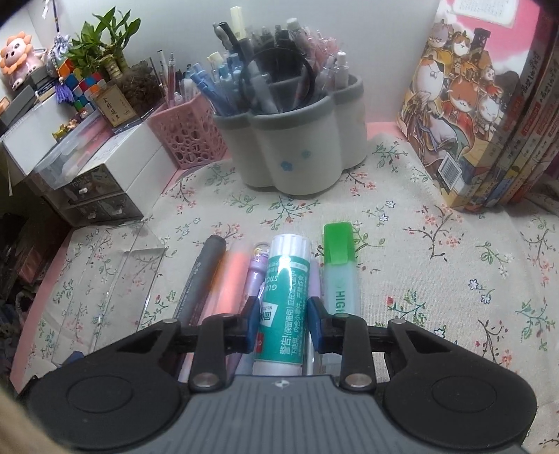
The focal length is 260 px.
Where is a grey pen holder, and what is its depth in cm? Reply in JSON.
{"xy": [290, 149], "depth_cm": 20.5}
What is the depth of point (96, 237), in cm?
31.4
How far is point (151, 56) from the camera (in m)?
0.26
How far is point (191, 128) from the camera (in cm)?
29.7
